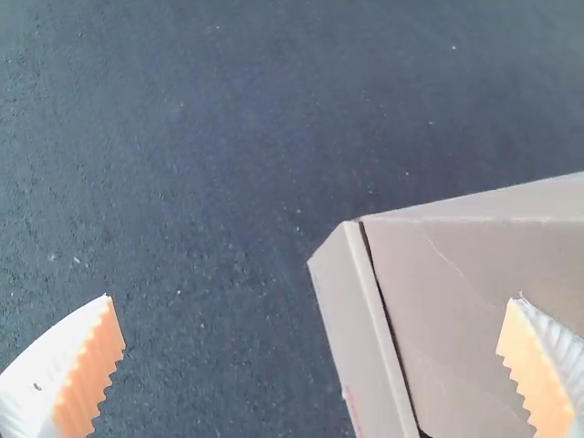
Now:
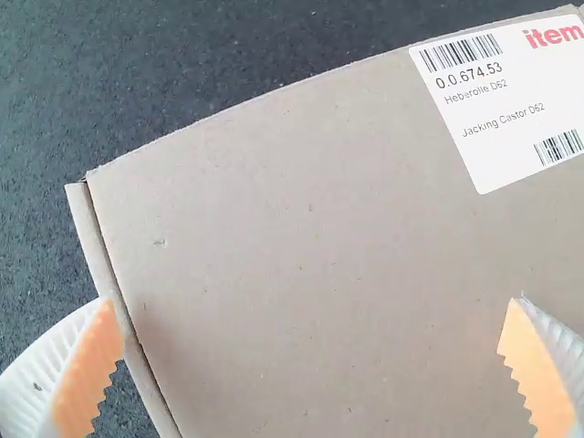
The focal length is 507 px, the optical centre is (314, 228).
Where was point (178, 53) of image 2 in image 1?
[330, 128]
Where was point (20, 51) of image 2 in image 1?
[177, 76]
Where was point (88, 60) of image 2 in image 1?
[250, 109]
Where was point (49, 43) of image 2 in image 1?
[209, 80]
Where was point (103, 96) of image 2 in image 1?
[266, 145]
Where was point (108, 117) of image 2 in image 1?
[270, 163]
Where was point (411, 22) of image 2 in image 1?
[490, 143]
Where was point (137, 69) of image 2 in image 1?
[296, 131]
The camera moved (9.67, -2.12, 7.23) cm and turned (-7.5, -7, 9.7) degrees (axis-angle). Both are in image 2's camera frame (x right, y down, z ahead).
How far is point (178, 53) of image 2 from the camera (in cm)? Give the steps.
Match in image 1: (330, 128)
Lens distortion: too large to triangulate
Estimated depth ≈ 21.8 cm
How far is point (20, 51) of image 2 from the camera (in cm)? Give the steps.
Match in image 1: (177, 76)
Lens distortion: too large to triangulate
Estimated depth ≈ 21.9 cm
